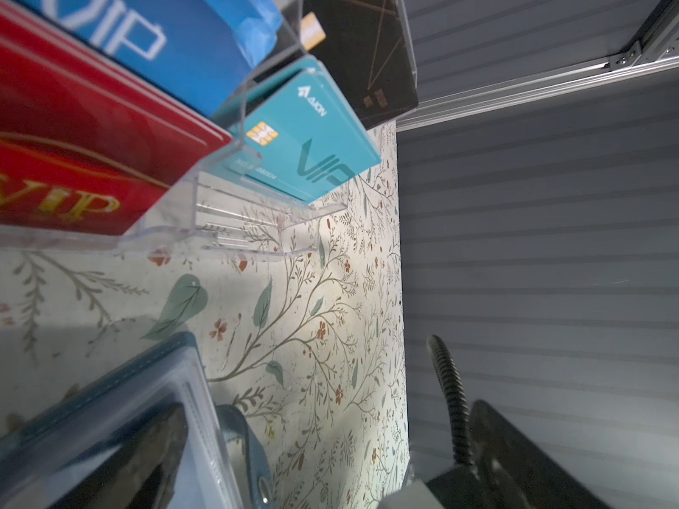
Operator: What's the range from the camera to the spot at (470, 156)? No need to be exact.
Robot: 66 cm.
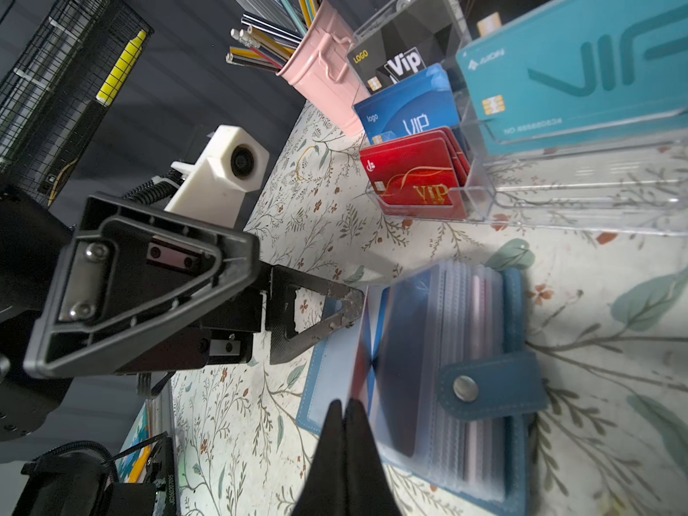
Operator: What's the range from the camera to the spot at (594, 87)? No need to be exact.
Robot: 12 cm.
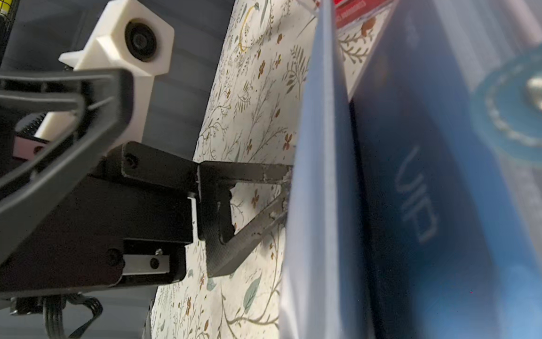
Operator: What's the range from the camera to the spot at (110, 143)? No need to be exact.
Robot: 9 cm.
